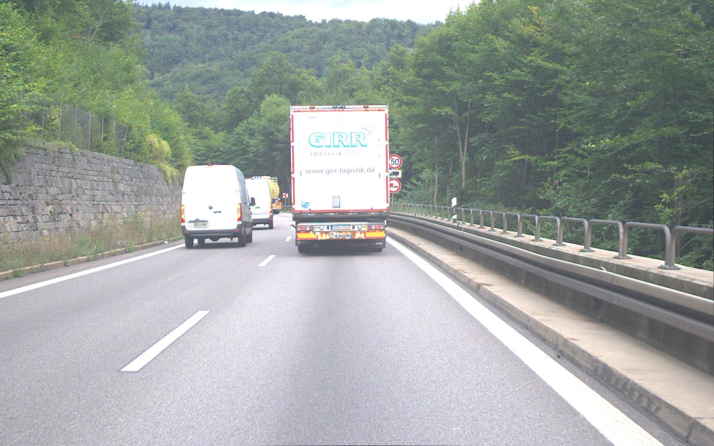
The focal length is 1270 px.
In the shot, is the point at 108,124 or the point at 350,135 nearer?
the point at 350,135

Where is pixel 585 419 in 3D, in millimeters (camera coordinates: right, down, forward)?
(1606, 1391, 8854)

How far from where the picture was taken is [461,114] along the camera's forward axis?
6626 centimetres

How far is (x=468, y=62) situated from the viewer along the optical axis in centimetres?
6431

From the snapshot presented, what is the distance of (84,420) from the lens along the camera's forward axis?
878cm

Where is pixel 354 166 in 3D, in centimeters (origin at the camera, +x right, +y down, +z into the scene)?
(0, -131, 3234)

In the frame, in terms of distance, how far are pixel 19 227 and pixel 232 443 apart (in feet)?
72.5

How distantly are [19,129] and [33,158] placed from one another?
1446mm

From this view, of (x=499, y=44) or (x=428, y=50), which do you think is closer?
(x=499, y=44)

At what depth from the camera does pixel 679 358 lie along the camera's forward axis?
35.8 feet

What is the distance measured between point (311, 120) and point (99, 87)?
55.8ft

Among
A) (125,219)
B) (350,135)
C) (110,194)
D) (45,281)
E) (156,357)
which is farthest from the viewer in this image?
(110,194)

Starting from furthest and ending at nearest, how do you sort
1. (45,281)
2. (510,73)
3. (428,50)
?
(428,50) > (510,73) > (45,281)

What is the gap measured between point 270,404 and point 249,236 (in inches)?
1231

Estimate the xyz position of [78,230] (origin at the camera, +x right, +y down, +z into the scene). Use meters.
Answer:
(-7.21, 0.32, 33.25)

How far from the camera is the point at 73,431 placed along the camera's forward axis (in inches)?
326

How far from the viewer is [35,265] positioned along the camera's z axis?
84.4 ft

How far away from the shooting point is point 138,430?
327 inches

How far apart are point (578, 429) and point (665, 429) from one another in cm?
56

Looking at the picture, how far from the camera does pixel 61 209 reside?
1326 inches

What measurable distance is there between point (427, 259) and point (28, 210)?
9.56 meters

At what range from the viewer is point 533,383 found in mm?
10457

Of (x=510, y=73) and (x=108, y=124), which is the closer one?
(x=108, y=124)
